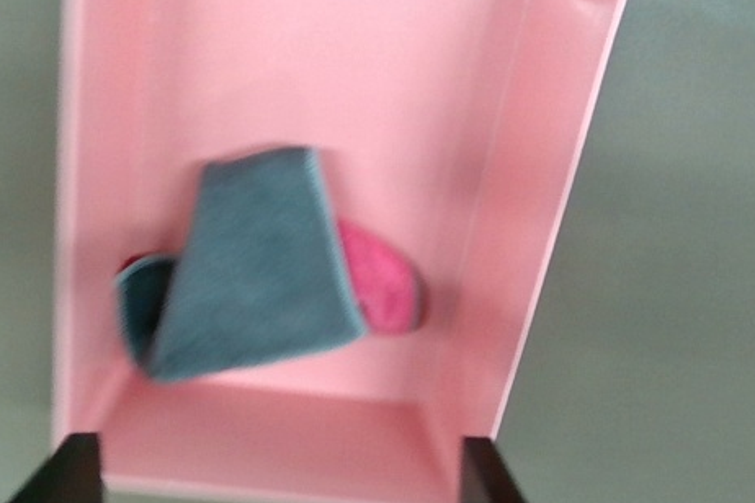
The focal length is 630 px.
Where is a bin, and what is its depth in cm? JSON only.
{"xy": [293, 8], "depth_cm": 37.4}
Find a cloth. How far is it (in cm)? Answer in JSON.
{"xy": [250, 263], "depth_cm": 38.8}
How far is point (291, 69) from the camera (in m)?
0.39
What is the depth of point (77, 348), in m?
0.34
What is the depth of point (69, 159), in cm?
29.4
